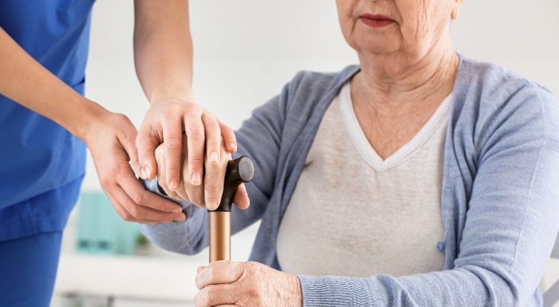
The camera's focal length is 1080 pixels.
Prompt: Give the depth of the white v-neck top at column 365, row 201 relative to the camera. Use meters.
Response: 1.701m

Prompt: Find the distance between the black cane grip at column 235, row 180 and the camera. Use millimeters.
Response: 1356mm

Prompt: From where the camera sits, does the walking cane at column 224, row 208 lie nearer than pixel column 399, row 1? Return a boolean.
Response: True

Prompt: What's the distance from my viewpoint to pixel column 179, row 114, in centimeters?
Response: 144.3cm

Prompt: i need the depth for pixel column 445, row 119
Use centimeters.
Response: 170.3cm

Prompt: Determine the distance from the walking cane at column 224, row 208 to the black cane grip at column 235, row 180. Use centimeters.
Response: 4.0cm

